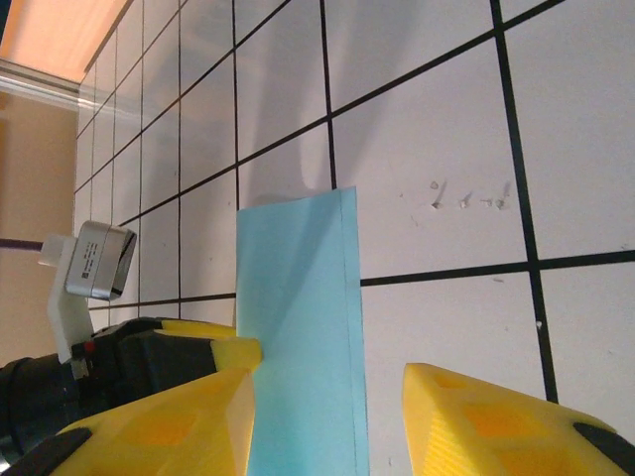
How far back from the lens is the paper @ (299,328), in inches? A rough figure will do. 9 inches
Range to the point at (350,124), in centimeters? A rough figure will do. 22 centimeters
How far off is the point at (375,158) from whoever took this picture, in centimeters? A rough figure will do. 21 centimeters
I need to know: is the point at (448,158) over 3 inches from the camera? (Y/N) Y
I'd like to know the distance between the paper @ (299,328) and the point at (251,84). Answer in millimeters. 186 millimeters
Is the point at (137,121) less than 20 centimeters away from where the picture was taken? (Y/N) N
